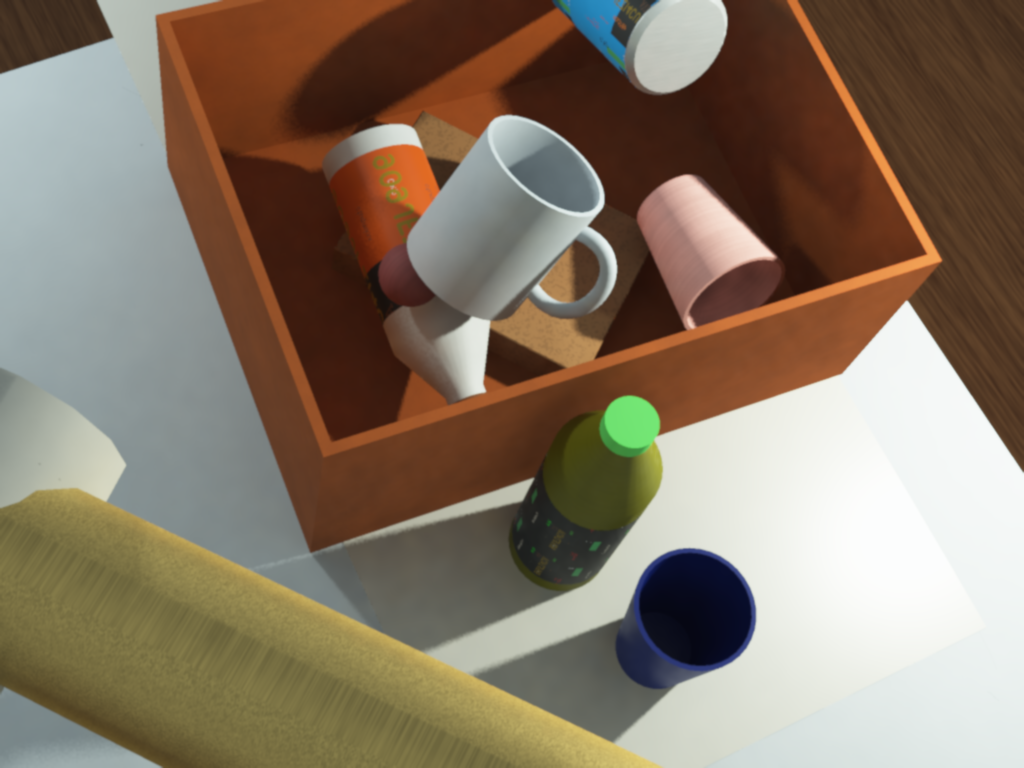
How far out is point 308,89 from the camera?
1.028 meters

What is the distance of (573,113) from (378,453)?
0.396 metres

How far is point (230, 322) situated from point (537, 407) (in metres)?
0.238

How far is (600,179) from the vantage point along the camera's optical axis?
1109 millimetres

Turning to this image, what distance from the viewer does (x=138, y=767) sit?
892mm

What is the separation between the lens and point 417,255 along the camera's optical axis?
0.903 metres

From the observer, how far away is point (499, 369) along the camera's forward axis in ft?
3.388

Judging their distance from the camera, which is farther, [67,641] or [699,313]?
[699,313]

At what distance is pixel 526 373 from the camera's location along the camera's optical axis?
1.035 m

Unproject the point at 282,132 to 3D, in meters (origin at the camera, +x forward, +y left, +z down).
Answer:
(1.064, 0.162, -0.177)

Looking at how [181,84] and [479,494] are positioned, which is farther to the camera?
[479,494]

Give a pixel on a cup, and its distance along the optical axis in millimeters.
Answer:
(685, 619), 970 millimeters

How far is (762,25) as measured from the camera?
3.372 feet

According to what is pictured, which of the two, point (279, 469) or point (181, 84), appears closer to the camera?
point (181, 84)

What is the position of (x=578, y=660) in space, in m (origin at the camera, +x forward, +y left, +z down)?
(0.961, -0.042, 0.176)

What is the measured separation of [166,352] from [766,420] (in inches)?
16.26

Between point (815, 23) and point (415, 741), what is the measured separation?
5.984 feet

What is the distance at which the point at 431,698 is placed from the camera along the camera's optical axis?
466mm
